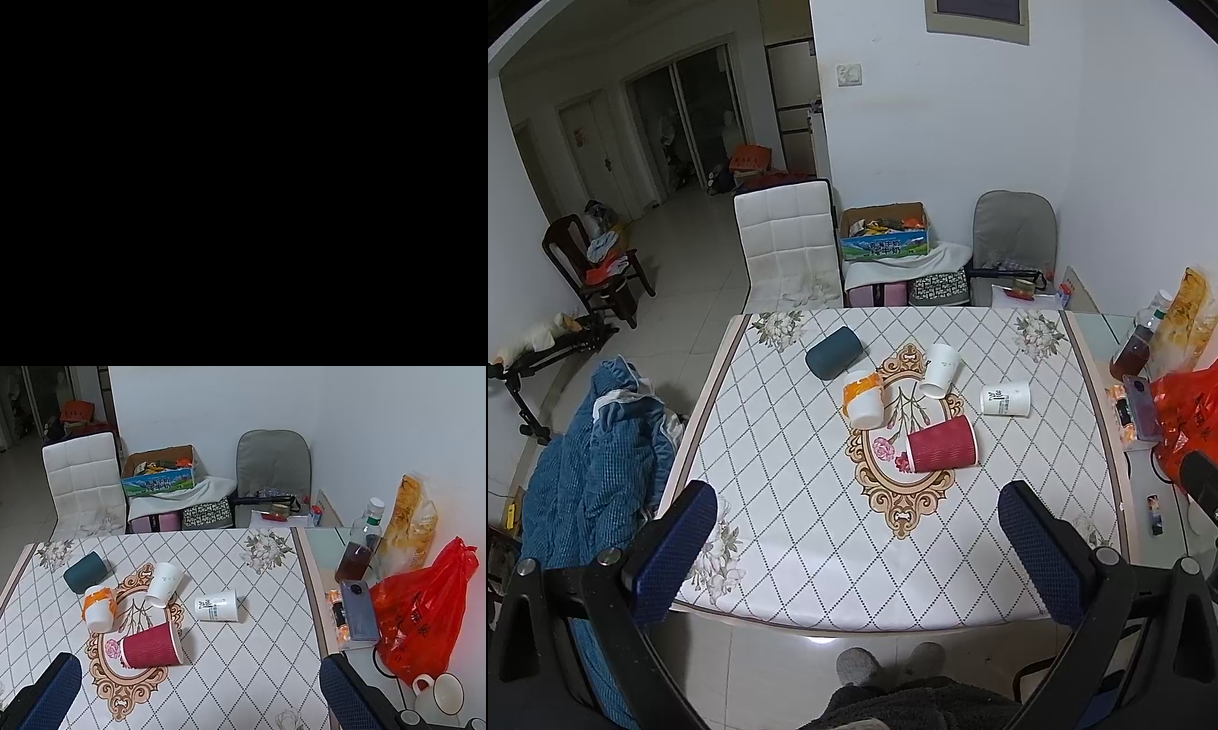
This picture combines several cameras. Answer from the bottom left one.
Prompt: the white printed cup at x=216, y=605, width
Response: Approximately 6.1 cm

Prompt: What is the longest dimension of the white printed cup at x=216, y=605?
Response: Approximately 9.5 cm

